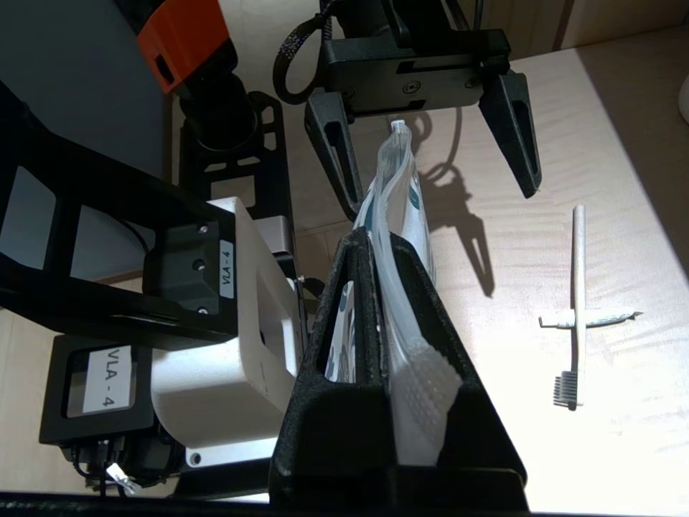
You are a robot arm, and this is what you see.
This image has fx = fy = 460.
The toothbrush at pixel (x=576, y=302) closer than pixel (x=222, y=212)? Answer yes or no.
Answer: no
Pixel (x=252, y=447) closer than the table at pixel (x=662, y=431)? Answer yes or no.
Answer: no
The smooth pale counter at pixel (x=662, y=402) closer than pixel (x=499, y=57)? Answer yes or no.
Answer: no
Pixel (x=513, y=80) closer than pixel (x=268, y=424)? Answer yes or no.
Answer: yes
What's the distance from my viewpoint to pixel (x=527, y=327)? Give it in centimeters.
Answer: 38.6 cm
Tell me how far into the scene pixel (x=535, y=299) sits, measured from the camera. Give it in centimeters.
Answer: 39.4 cm
